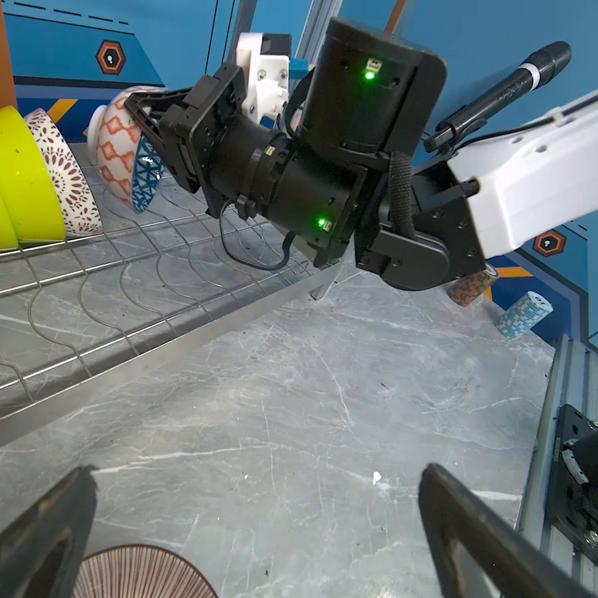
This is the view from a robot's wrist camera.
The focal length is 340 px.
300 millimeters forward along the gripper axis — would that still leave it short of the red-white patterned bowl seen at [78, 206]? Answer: nope
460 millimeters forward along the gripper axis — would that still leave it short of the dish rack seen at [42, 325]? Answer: nope
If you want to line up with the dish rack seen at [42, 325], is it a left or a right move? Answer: left
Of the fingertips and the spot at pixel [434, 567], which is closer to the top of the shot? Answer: the fingertips
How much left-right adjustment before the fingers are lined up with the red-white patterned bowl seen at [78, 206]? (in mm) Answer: left 160
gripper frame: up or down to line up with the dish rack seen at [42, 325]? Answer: down
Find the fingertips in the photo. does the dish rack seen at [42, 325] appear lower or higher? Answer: higher
